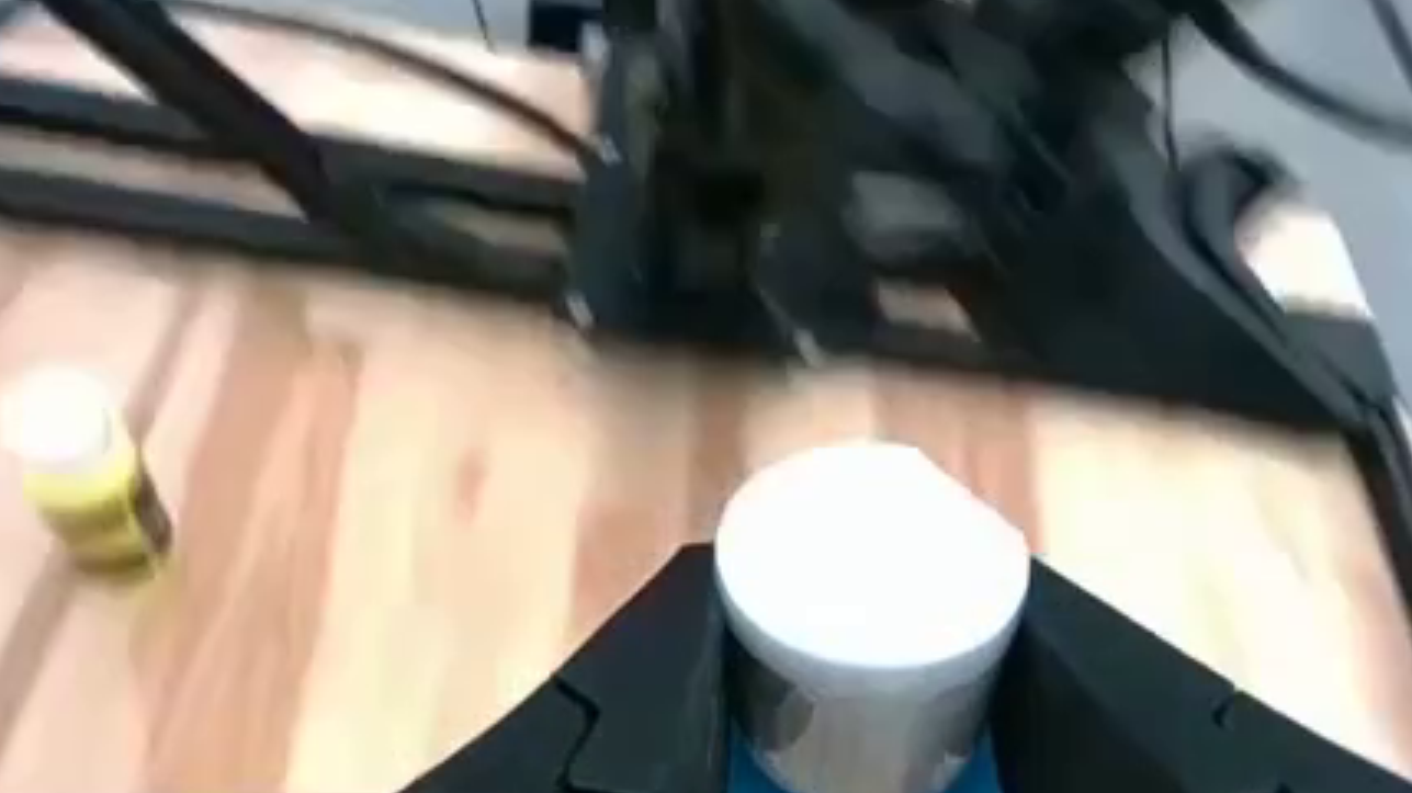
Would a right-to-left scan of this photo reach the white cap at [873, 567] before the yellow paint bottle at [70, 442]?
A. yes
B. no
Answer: A.
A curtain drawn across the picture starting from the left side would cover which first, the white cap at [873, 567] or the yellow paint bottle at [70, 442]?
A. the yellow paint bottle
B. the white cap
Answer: A.
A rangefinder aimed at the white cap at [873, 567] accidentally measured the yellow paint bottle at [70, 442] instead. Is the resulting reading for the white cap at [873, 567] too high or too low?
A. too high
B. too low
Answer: A.
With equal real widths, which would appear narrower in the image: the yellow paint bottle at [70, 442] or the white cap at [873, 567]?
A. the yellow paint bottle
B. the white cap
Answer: A.
